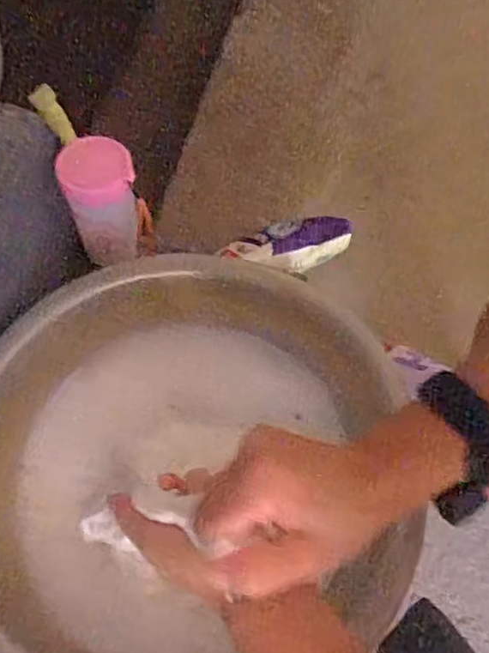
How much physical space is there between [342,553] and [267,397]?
0.31 meters

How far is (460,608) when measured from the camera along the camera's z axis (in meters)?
0.81

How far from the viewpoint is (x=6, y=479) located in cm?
55.4

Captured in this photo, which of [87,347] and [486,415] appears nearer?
[486,415]

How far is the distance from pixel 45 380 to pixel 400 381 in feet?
1.10

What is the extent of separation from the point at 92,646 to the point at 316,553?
0.28 m

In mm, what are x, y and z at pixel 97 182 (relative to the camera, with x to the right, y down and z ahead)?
(-144, -141, 606)

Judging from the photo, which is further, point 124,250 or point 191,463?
point 124,250

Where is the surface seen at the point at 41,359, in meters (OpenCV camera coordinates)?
(-0.191, 0.031, 0.587)

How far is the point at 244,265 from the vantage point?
24.17 inches

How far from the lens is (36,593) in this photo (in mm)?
518

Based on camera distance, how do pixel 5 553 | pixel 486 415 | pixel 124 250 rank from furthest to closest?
pixel 124 250 > pixel 5 553 > pixel 486 415

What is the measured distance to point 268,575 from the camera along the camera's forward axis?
31.8 centimetres

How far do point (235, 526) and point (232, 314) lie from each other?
327 millimetres

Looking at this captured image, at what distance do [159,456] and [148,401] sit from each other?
0.05 meters

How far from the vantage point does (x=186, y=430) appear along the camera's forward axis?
616 millimetres

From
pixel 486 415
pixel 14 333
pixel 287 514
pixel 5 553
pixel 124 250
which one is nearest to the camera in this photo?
pixel 287 514

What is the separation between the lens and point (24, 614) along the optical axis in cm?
50.2

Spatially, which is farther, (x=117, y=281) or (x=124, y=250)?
(x=124, y=250)

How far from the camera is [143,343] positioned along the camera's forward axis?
24.51 inches

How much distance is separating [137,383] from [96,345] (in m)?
0.06

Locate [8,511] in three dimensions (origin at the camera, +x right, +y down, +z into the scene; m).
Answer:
(-0.204, 0.160, 0.543)

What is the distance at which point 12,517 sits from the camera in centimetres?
54.3
